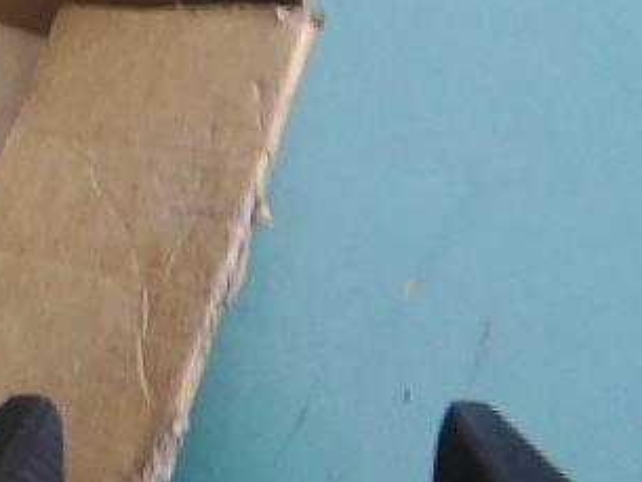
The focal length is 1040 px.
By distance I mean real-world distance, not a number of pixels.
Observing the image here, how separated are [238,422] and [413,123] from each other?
0.126 m

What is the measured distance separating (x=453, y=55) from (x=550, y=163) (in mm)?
54

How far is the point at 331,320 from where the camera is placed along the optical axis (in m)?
0.370

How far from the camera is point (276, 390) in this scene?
0.362 meters

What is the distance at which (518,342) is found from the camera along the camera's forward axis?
1.249 feet

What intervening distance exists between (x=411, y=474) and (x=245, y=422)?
6.0 centimetres

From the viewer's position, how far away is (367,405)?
1.204 feet

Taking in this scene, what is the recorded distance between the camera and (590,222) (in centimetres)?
39.4

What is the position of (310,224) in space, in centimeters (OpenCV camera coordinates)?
(-0.4, -0.6, 37.5)

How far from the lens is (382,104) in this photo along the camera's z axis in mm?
387

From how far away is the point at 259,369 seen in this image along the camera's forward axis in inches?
14.26

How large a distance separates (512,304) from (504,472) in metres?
0.285

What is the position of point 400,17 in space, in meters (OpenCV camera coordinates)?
(0.030, -0.084, 0.394)

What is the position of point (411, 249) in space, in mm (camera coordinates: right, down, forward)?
(32, 3, 380)

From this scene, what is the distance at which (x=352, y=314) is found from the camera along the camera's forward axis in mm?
372

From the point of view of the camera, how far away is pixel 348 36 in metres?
0.389

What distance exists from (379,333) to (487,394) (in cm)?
4.3

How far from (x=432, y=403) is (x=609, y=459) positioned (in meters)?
0.065
